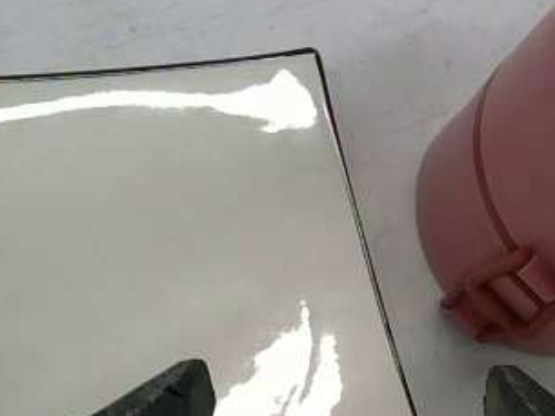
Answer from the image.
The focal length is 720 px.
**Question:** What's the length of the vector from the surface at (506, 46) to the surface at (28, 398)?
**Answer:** 30.9 cm

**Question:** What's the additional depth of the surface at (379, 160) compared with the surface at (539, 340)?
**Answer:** 5.1 cm

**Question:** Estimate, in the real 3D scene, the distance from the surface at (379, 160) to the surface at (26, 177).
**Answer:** 16.3 cm

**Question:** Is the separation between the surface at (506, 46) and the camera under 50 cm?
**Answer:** yes

